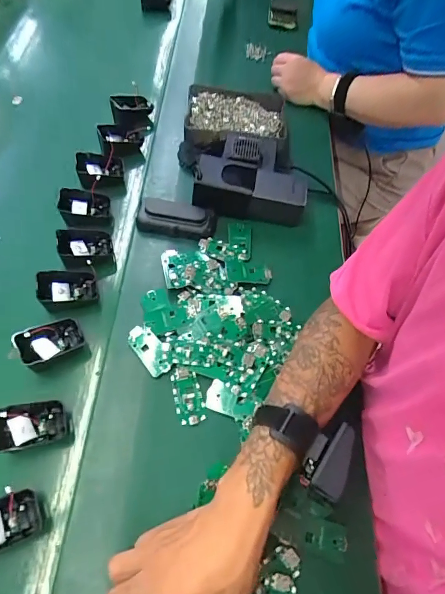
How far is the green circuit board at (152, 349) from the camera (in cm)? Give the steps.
Edges: (135, 326), (168, 371)
Physical size ~ 6.5 cm
Size in pixels = sqrt((168 - 135)**2 + (371 - 326)**2) = 56 px
Focal length ~ 400 px
Depth = focal length * physical size / size in pixels = 400 * 6.5 / 56 = 46.4 cm
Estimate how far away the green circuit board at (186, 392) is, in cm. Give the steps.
Edges: (181, 366), (193, 426)
Physical size ~ 6.7 cm
Size in pixels = sqrt((193 - 181)**2 + (426 - 366)**2) = 61 px
Depth = focal length * physical size / size in pixels = 400 * 6.7 / 61 = 43.9 cm
